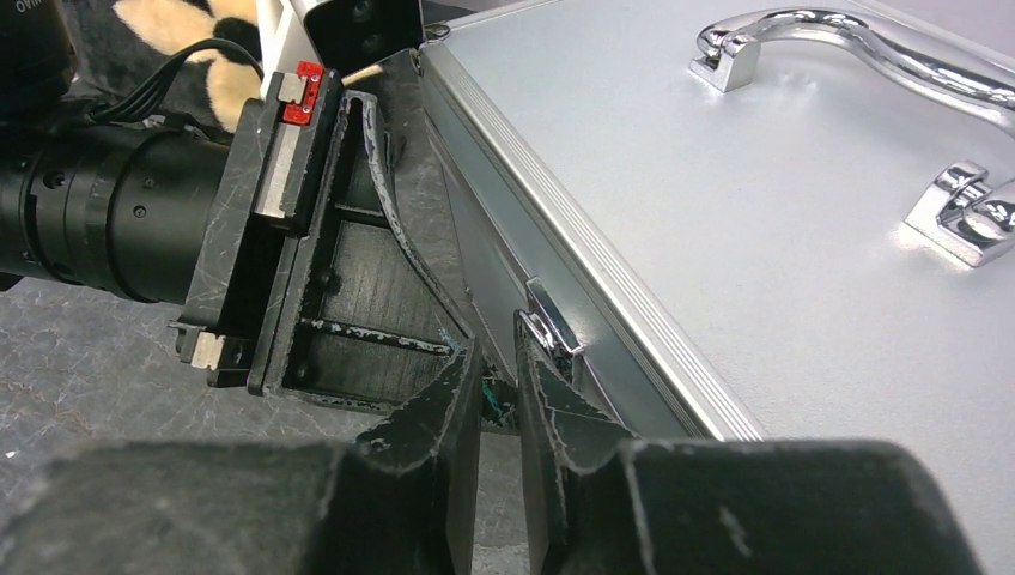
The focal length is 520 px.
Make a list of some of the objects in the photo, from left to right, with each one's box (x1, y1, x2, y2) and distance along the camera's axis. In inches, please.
1. black and tan plush: [63, 0, 468, 132], 14.7 in
2. silver metal case: [420, 0, 1015, 573], 5.6 in

